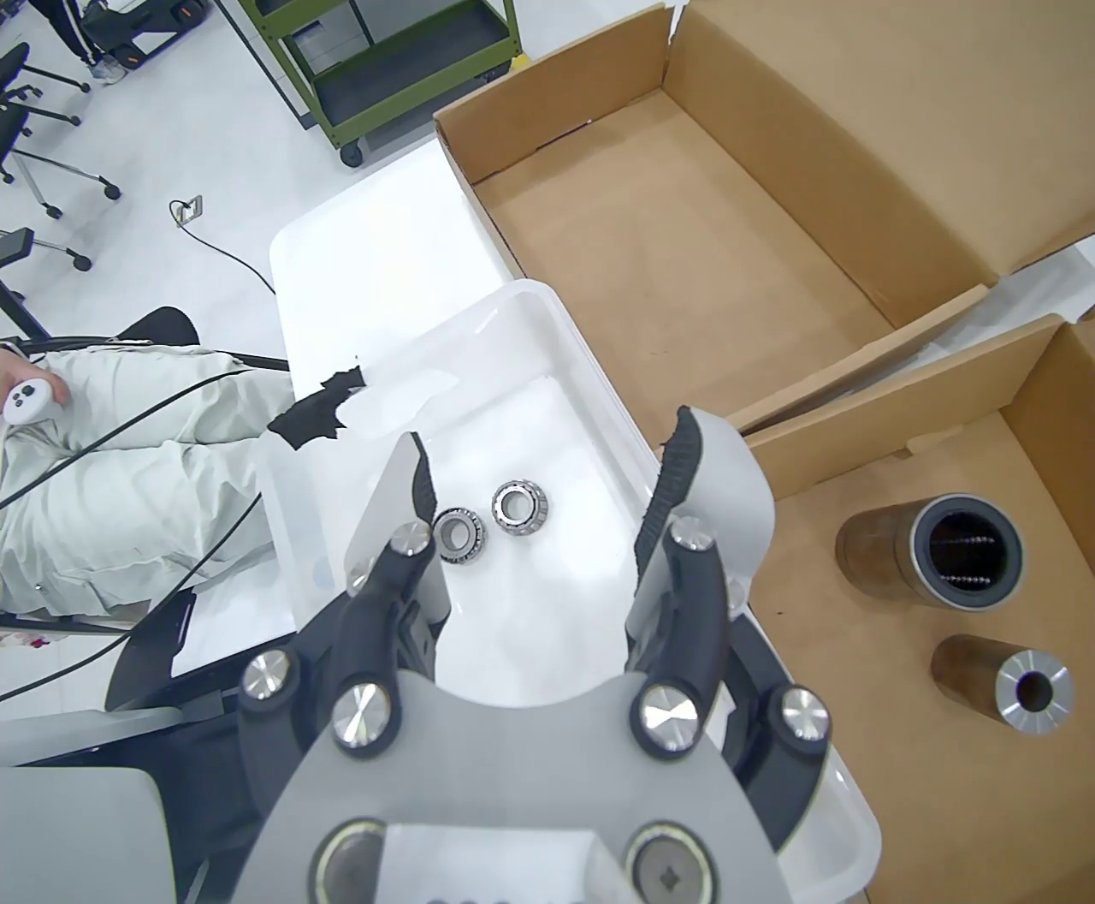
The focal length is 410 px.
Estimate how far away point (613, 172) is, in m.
0.332
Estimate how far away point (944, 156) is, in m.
0.204
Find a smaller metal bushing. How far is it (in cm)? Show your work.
Position in the image: (518, 507)
Edges: (492, 507), (548, 507)
Apparent size = 548 - 492 = 56 px
Physical size ≈ 3.7 cm
Depth = focal length × physical size / apparent size = 410 × 3.7 / 56 = 27.1 cm
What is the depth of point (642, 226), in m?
0.312
